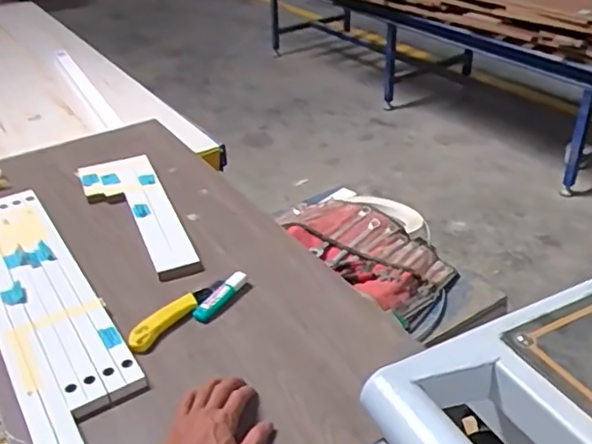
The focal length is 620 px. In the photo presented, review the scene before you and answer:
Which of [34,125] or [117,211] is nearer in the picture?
[117,211]

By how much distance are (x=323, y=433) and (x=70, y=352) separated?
0.342m

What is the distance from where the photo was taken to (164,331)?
0.839 meters

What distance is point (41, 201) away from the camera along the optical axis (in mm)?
1088

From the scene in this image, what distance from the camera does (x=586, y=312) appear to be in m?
0.374

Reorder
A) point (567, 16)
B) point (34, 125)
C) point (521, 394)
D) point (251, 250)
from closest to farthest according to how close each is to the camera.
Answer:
point (521, 394) → point (251, 250) → point (34, 125) → point (567, 16)

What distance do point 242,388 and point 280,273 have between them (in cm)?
26.9

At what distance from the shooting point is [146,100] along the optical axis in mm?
2265

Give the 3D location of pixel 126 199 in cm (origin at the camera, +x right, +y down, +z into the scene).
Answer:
(-30.9, -4.1, 112.3)

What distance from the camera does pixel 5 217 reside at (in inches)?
41.94

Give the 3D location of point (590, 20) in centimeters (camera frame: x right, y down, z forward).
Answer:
(116.2, -79.5, 243.6)

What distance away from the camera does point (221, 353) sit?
818 millimetres

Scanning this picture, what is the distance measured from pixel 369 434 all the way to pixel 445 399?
0.371 metres

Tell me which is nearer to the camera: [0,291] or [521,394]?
[521,394]

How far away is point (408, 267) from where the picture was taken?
133.4 cm

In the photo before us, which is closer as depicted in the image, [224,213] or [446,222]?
[224,213]

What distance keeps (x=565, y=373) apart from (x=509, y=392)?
1.25 inches

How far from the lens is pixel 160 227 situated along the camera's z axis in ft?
3.445

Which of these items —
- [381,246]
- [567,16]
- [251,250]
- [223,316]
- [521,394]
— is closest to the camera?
[521,394]

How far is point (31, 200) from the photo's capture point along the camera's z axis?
1.088 m

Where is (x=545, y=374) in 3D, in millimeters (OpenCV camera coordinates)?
(136, 83, 336)

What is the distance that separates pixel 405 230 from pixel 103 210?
0.671m

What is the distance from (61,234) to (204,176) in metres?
0.300
